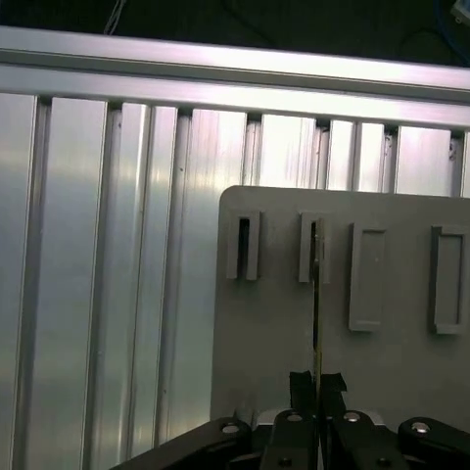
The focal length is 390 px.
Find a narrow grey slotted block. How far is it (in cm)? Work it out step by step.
Location: (451, 242)
Endpoints: (448, 334), (452, 226)
Span in pixels = sqrt((452 - 448)**2 + (334 - 226)**2) = 108 px
True span ~ 5.7 cm
Depth = focal length * true span / span in pixels = 390 * 5.7 / 108 = 20.6 cm
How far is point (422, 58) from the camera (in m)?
1.050
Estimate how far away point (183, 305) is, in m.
0.221
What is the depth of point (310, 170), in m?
0.224
